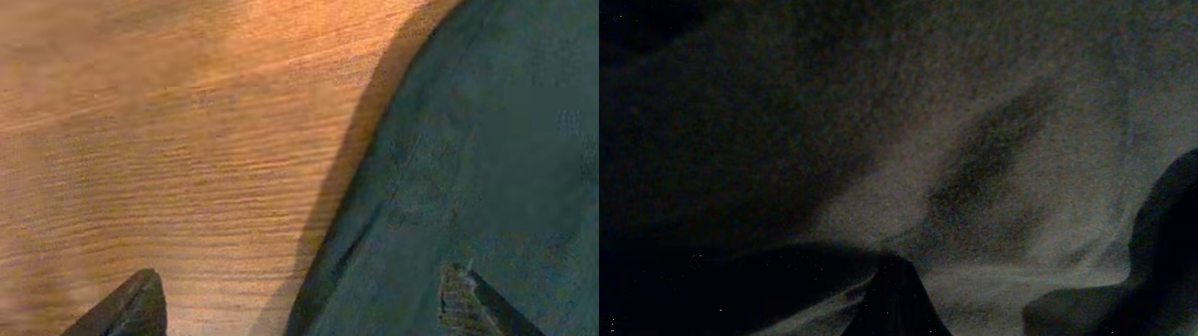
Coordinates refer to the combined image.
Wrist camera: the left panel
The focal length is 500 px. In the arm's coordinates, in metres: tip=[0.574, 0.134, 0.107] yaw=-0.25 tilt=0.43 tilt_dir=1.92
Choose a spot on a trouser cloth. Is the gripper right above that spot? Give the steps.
Trouser cloth: pixel (593, 117)
Spot straight below the gripper: (353, 180)
Gap right in the picture ≈ 0.088 m
Gap up in the picture ≈ 0.029 m
Picture right, in the arm's axes = (cos(yaw), sin(yaw)) = (cos(-0.25), sin(-0.25)) = (0.969, -0.247)
Picture up, in the arm's axes = (-sin(yaw), cos(yaw)) = (0.247, 0.969)
Move = gap right · picture right + gap up · picture up = 0.088 · (0.969, -0.247) + 0.029 · (0.247, 0.969) = (0.092, 0.006) m
New position = tip + move = (0.574, 0.134) + (0.092, 0.006) = (0.666, 0.140) m
Length of the move = √(0.092² + 0.006²) = 0.092 m
Lined up (within 0.02 m)? 0.092 ≥ 0.02, so no
